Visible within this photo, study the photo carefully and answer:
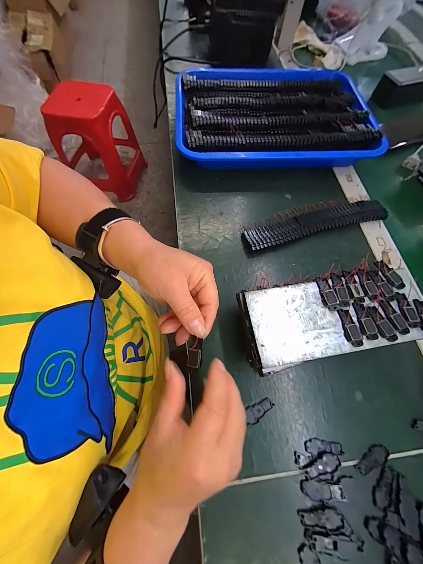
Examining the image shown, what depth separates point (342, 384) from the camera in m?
0.278

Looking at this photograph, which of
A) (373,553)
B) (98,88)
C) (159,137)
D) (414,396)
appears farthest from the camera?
(159,137)

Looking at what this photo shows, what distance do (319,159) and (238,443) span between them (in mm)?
416

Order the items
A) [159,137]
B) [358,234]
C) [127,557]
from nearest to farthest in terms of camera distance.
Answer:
[127,557]
[358,234]
[159,137]

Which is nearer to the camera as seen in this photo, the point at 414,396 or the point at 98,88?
the point at 414,396

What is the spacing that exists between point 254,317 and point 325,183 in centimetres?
31.4

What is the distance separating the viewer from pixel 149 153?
5.053ft

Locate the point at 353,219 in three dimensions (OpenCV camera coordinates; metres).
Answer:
(0.222, -0.100, 0.352)

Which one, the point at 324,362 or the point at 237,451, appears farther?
the point at 324,362

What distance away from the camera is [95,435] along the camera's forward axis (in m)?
0.222

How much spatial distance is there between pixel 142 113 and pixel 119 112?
538mm

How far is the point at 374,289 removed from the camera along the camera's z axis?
25.9cm

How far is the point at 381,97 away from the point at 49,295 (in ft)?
2.414

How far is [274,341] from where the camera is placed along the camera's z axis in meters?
0.236

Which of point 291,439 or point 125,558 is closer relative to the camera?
point 125,558

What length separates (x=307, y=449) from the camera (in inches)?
9.98

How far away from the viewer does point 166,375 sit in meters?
0.203

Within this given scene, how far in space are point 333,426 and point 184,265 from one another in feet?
0.797

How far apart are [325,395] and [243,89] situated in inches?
21.42

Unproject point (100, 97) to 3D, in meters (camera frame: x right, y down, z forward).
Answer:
(-0.524, -0.875, 1.012)

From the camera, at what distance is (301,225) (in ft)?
1.125

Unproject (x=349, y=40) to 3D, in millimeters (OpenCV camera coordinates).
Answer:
(372, -657, 583)

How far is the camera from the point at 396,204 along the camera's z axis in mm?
451
